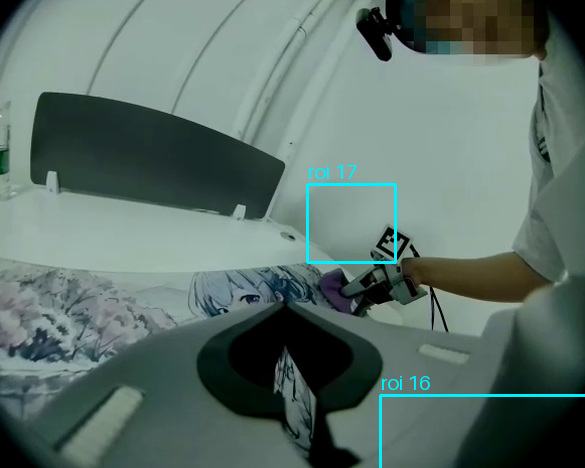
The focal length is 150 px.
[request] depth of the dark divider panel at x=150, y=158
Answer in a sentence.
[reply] The dark divider panel at x=150, y=158 is at a depth of 26.8 centimeters.
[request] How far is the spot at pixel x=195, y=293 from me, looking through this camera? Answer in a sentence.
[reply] From where the picture was taken, the spot at pixel x=195, y=293 is about 19.7 centimeters away.
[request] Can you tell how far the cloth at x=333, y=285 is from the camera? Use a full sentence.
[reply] The distance from the camera to the cloth at x=333, y=285 comes out to 34.3 centimeters.
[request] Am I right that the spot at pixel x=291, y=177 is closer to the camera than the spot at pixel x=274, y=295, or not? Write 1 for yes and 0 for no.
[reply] 0
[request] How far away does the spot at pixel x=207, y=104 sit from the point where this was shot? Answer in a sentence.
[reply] The spot at pixel x=207, y=104 has a depth from the camera of 36.2 centimeters.
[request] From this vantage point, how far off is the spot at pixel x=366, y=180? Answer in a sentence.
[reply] From the lens, the spot at pixel x=366, y=180 is about 53.2 centimeters away.
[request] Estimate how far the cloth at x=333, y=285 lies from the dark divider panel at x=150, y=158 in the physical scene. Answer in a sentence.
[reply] The Euclidean distance from the dark divider panel at x=150, y=158 to the cloth at x=333, y=285 measures 55.6 centimeters.
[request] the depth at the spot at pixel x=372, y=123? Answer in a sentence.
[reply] Looking through the camera, the spot at pixel x=372, y=123 is about 49.9 centimeters away.
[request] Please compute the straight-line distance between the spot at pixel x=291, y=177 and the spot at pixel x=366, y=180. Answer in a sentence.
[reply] The actual distance between the spot at pixel x=291, y=177 and the spot at pixel x=366, y=180 is close to 35.9 centimeters.
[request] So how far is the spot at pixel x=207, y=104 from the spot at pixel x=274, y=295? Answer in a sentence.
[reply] Going straight from the spot at pixel x=207, y=104 to the spot at pixel x=274, y=295 covers 60.7 centimeters.
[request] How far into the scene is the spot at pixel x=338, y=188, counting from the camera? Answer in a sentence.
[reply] The spot at pixel x=338, y=188 appears at a camera distance of 59.8 centimeters.
